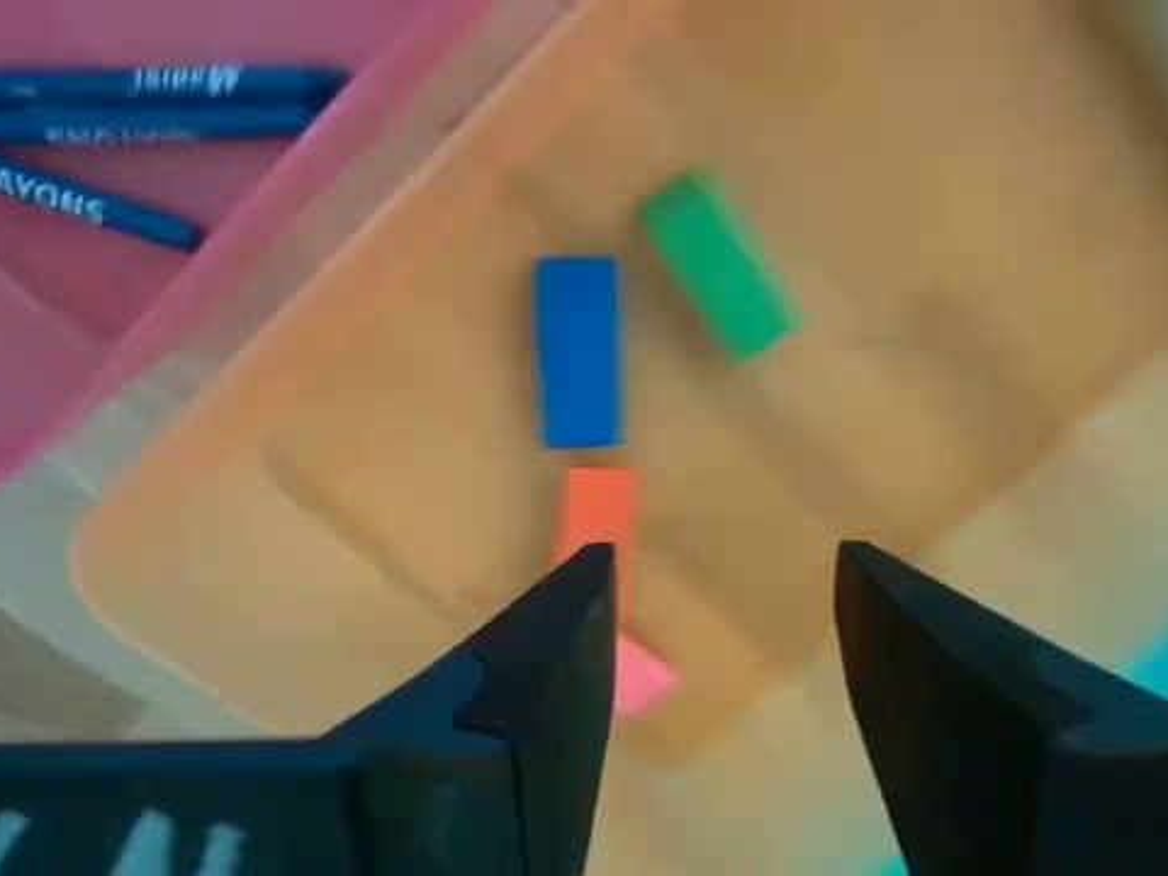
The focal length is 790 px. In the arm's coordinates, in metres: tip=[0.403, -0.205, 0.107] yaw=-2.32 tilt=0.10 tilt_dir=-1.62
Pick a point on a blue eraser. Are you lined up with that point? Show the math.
Blue eraser: at (580, 339)
Going straight down, the gripper lands at: (671, 391)
Error right in the image ≈ -0.023 m
Error up in the image ≈ 0.016 m
Image right, in the arm's axes = (cos(yaw), sin(yaw)) = (cos(-2.32), sin(-2.32)) = (-0.681, -0.732)
Image up, in the arm's axes = (-sin(yaw), cos(yaw)) = (0.732, -0.681)
Move = error right * image right + error up * image up = -0.023 * (-0.681, -0.732) + 0.016 * (0.732, -0.681) = (0.027, 0.006) m
Target = tip + move = (0.403, -0.205) + (0.027, 0.006) = (0.430, -0.199) m
Length of the move = sqrt(0.027^2 + 0.006^2) = 0.028 m
Lined up (within 0.02 m)? 0.028 >= 0.02, so no
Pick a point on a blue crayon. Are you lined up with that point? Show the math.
Blue crayon: at (186, 83)
Going straight down, the gripper lands at: (671, 391)
Error right in the image ≈ -0.108 m
Error up in the image ≈ 0.075 m
Image right, in the arm's axes = (cos(yaw), sin(yaw)) = (cos(-2.32), sin(-2.32)) = (-0.681, -0.732)
Image up, in the arm's axes = (-sin(yaw), cos(yaw)) = (0.732, -0.681)
Move = error right * image right + error up * image up = -0.108 * (-0.681, -0.732) + 0.075 * (0.732, -0.681) = (0.128, 0.028) m
Target = tip + move = (0.403, -0.205) + (0.128, 0.028) = (0.531, -0.177) m
Length of the move = sqrt(0.128^2 + 0.028^2) = 0.131 m
Lined up (within 0.02 m)? 0.131 >= 0.02, so no
